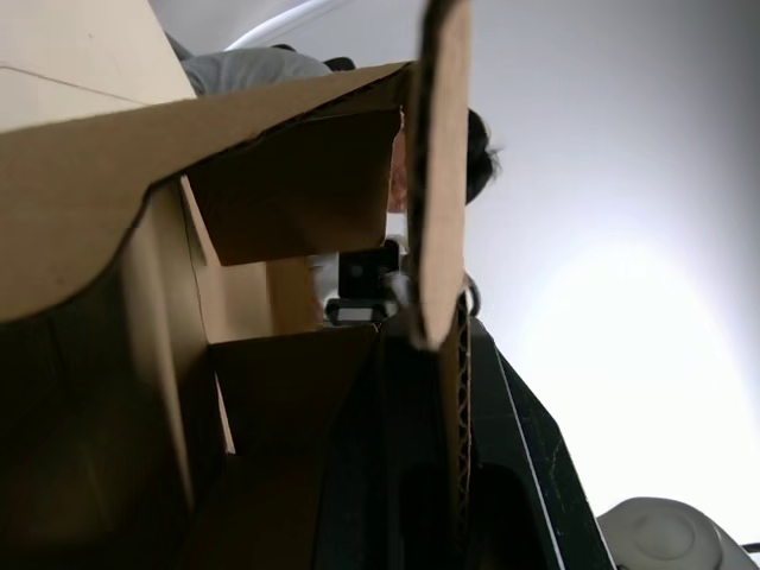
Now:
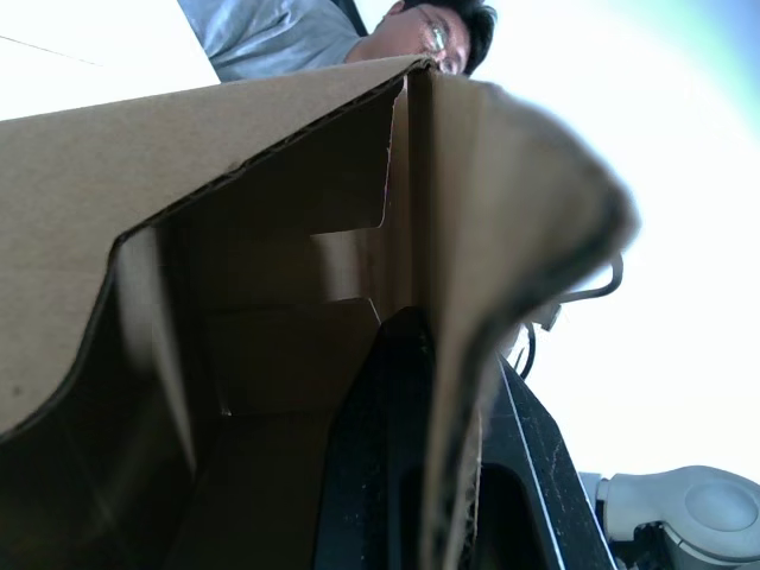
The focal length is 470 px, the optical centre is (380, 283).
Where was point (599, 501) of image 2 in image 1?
hidden
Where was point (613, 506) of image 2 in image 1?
hidden
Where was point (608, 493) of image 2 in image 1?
hidden
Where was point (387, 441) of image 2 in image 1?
on the gripper
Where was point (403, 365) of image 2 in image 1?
on the gripper
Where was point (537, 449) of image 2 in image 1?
on the gripper
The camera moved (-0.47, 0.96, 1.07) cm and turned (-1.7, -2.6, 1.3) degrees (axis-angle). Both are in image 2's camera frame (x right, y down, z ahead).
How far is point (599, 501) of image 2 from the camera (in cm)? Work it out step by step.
Match in image 1: hidden, so can't triangulate
Depth by eye: about 31.5 cm
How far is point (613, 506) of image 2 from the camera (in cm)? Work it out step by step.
Match in image 1: hidden, so can't triangulate
Depth by eye: about 30.3 cm
